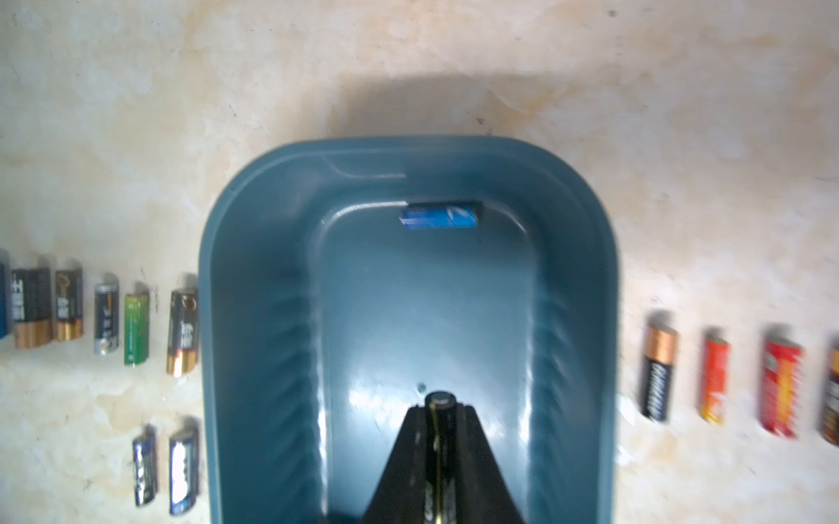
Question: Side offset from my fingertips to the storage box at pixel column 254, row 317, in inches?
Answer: Measured sideways from the fingers, the position of the storage box at pixel column 254, row 317 is 3.5in to the left.

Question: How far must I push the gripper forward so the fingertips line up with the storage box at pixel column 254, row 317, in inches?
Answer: Ignoring sideways offset, the storage box at pixel column 254, row 317 is ahead of the fingertips along the gripper's axis by 2.1in.

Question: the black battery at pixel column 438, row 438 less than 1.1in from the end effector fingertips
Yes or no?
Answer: yes

